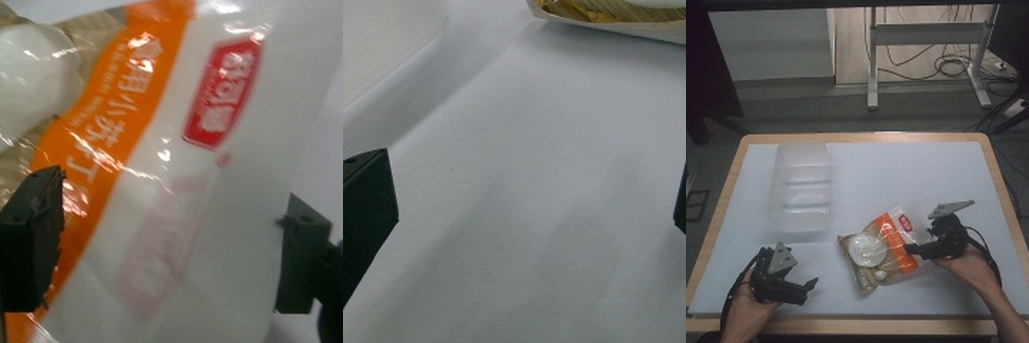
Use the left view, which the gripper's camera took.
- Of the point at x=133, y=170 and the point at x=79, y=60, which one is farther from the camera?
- The point at x=79, y=60.
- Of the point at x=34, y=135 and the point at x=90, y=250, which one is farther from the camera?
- The point at x=34, y=135.
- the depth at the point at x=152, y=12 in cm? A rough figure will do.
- 15 cm.
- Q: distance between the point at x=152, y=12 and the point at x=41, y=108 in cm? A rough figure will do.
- 7 cm.
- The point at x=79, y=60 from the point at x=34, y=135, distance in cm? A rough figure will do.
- 5 cm.
